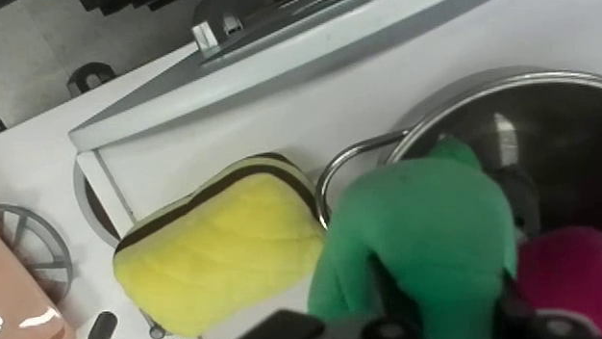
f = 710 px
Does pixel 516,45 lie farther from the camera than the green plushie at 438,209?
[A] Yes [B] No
[A] Yes
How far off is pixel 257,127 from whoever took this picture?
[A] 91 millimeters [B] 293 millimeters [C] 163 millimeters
[B] 293 millimeters
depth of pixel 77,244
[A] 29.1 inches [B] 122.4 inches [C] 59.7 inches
[A] 29.1 inches
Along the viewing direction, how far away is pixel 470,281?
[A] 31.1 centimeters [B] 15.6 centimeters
[B] 15.6 centimeters
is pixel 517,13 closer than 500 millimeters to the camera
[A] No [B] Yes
[B] Yes
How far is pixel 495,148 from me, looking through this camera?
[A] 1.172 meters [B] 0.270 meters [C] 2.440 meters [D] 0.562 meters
[B] 0.270 meters
